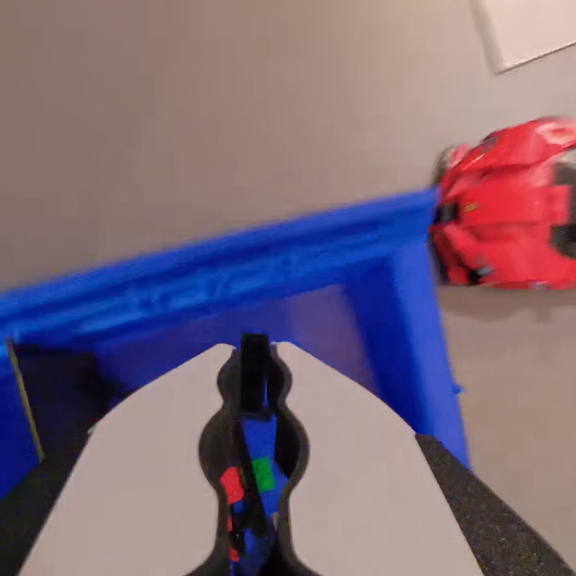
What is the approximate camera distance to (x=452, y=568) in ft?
0.22

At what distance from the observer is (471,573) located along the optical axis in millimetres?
66

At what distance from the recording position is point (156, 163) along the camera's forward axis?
0.822 feet

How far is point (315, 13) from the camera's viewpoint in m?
0.26

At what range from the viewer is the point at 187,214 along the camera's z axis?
0.818ft

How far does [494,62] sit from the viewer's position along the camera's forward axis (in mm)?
266

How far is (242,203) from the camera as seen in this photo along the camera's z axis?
252 millimetres

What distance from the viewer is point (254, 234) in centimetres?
14.5

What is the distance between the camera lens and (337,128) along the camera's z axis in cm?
25.8
